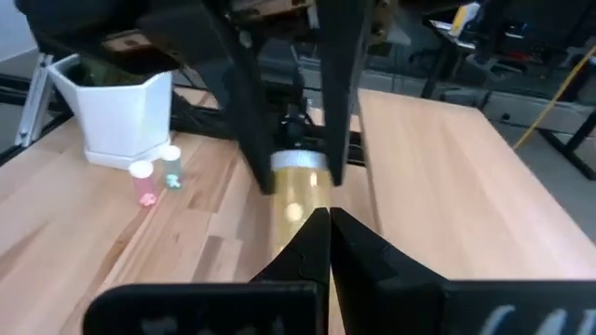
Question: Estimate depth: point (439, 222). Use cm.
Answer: 25.3 cm

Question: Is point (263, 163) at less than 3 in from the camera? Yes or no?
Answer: no

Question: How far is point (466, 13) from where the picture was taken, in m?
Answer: 1.957 m

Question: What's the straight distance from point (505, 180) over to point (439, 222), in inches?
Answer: 4.9 in

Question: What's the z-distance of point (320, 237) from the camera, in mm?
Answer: 78 mm

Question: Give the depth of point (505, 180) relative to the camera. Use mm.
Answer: 318 mm

